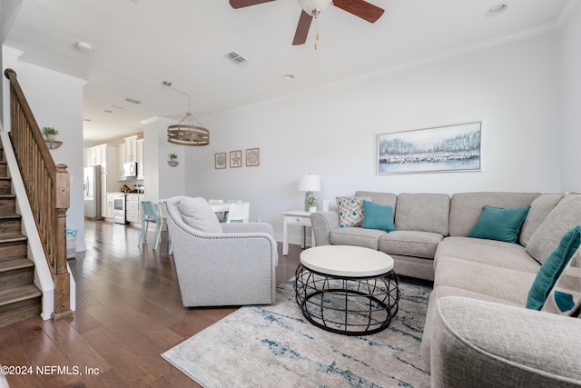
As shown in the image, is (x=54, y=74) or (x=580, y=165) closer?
(x=580, y=165)

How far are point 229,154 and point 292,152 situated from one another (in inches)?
63.6

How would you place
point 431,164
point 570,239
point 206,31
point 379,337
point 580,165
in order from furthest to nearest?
point 431,164, point 206,31, point 580,165, point 379,337, point 570,239

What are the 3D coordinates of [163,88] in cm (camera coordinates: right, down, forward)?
(-209, -174, 419)

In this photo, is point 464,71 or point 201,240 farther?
point 464,71

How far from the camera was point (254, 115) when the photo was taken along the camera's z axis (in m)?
4.93

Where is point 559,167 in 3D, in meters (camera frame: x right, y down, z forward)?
(2.77, -0.27, 2.62)

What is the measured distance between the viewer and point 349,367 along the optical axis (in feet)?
4.49

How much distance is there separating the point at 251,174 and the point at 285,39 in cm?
264

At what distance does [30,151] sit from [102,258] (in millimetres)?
1700

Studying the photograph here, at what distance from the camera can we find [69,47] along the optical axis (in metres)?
3.00

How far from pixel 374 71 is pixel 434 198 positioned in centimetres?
195

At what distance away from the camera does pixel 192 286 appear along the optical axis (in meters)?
1.97

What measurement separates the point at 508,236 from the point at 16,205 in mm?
4524

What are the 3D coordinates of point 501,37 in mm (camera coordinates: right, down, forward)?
(2345, -1735, 2820)

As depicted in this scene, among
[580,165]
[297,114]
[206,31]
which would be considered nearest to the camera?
[580,165]

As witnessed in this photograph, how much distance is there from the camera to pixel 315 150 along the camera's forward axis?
13.7 feet

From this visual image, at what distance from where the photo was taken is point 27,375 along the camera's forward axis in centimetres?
130

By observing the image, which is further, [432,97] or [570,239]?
[432,97]

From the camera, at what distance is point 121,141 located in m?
7.87

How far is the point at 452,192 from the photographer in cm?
314

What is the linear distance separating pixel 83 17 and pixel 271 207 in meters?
3.42

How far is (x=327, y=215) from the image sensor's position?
122 inches
